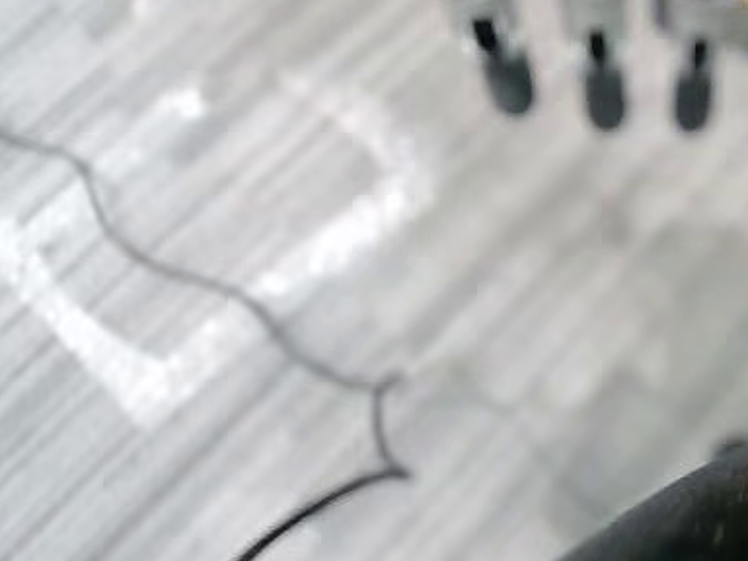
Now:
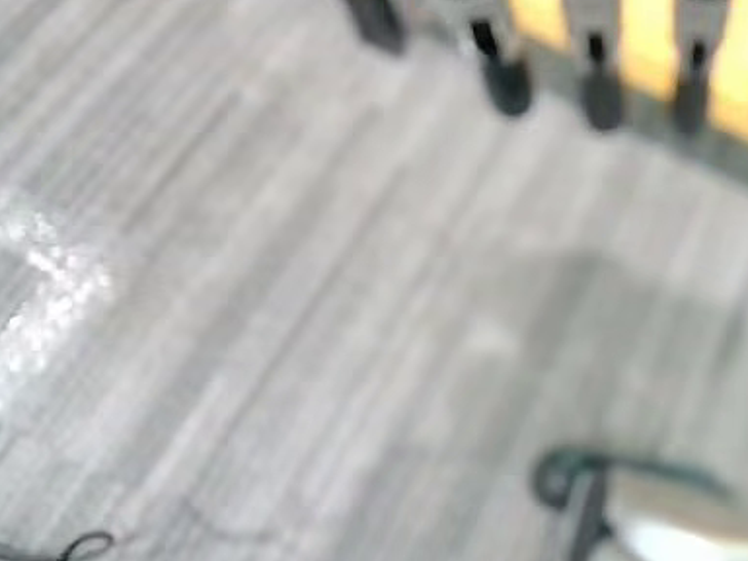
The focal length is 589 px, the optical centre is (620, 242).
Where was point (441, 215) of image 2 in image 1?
[691, 191]
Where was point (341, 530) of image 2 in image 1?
[556, 442]
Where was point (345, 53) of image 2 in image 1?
[638, 26]
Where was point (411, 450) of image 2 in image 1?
[624, 395]
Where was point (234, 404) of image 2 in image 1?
[496, 312]
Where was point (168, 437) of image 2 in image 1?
[444, 324]
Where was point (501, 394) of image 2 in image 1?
[711, 370]
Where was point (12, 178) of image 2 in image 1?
[372, 90]
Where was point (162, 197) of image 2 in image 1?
[473, 128]
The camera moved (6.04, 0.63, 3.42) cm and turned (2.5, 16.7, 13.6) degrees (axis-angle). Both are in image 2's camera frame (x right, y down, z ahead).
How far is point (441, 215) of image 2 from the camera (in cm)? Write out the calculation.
Same point in image 1: (691, 191)
Lens distortion: small
Corrected for the turn = (691, 191) rotated by (-2.5, -16.7, -13.6) degrees = (509, 222)
Shift in x = 509 - 441 = 68 px
Pixels from centre = 509 - 620 = -111 px
Depth = (focal length * move right - pixels from centre * move ahead) / shift = (589 * 6.04 - (-111) * 3.42) / 68 = (3557.56 - (-379.62)) / 68 = 3937.18 / 68 = 57.9 cm
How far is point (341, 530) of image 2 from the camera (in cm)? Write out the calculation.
Same point in image 1: (556, 442)
Lens distortion: small
Corrected for the turn = (556, 442) rotated by (-2.5, -16.7, -13.6) degrees = (429, 517)
Shift in x = 429 - 341 = 88 px
Pixels from centre = 429 - 620 = -191 px
Depth = (focal length * move right - pixels from centre * move ahead) / shift = (589 * 6.04 - (-191) * 3.42) / 88 = (3557.56 - (-653.22)) / 88 = 4210.78 / 88 = 47.8 cm
